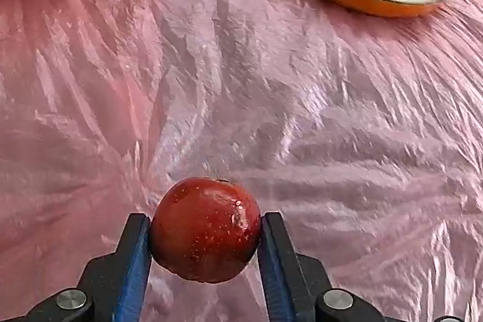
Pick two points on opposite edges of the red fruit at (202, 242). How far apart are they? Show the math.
True span ≈ 3.0 cm
Opposite edges: (196, 280), (214, 180)
Span in the image = √((214 - 196)² + (280 - 180)²) = 102 px
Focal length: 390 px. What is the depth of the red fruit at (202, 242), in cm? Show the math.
Depth = focal length × true span / span in the image = 390 × 3.0 / 102 = 11.5 cm
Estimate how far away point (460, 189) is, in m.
0.19
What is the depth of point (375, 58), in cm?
22.7
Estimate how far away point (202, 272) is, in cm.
10.6
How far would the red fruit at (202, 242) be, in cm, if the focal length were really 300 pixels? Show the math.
Depth = focal length × true span / span in the image = 300 × 3.0 / 102 = 8.8 cm
